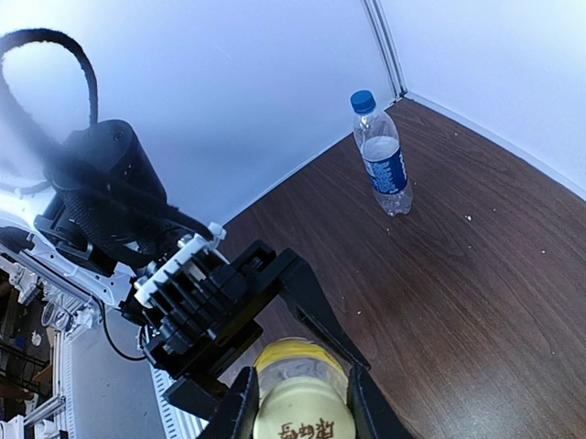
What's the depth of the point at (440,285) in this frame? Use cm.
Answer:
About 41.8 cm.
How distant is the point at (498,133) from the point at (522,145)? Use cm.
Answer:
About 6.2 cm.
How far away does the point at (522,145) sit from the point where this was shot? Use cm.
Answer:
About 47.9 cm.
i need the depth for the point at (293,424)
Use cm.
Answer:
About 7.3 cm.
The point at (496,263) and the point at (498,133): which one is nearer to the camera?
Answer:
The point at (496,263).
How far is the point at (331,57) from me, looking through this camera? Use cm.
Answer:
About 64.2 cm.
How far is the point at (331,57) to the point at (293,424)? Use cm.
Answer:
About 71.4 cm.
